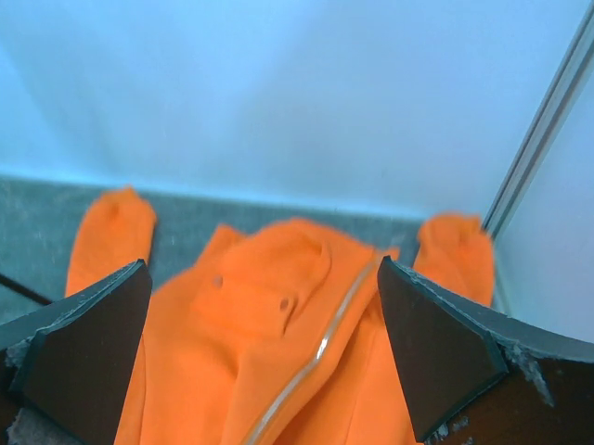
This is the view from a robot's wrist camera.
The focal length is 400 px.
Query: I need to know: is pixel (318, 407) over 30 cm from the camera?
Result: yes
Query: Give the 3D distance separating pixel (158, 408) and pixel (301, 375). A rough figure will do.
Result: A straight line from pixel (158, 408) to pixel (301, 375) would be 18 cm long.
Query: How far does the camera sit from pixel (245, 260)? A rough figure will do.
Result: The distance between the camera and pixel (245, 260) comes out to 62 cm.
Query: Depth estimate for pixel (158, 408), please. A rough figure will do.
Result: Pixel (158, 408) lies at roughly 48 cm from the camera.
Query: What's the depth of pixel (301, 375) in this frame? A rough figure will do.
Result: Looking through the camera, pixel (301, 375) is about 48 cm away.
